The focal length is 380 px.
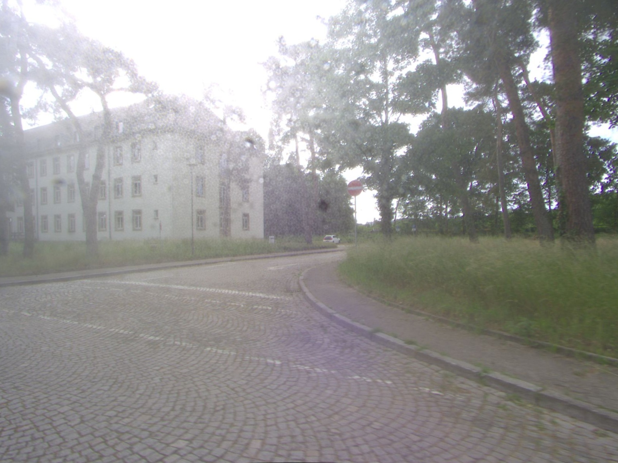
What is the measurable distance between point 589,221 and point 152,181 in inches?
1497

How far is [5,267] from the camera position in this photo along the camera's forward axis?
14.4 meters

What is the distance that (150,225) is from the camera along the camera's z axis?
39292mm

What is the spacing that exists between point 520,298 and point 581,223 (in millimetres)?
5024

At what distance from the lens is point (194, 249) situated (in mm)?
22466

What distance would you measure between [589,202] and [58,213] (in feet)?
176

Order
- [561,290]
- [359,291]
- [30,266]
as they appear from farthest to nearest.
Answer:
[30,266] > [359,291] > [561,290]

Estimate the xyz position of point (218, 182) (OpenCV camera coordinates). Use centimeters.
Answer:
(-1066, -556, 4417)

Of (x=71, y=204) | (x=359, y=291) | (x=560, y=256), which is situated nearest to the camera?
(x=560, y=256)

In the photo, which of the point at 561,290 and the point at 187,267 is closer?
the point at 561,290

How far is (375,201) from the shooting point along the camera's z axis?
1898cm

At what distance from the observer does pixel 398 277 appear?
871 centimetres

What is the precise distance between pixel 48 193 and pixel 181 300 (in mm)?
49896

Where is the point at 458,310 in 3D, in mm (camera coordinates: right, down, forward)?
(2501, 1267, 6449)

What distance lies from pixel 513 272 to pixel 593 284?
1092 millimetres

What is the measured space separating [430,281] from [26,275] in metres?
14.6

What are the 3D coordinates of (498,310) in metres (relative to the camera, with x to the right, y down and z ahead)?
(2.93, 1.17, 5.99)

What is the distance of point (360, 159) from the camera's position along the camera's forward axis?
1779cm

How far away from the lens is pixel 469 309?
20.5 feet

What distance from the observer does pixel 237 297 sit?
31.3ft

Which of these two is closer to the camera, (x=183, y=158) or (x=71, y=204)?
(x=183, y=158)

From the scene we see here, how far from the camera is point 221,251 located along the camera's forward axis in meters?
24.7
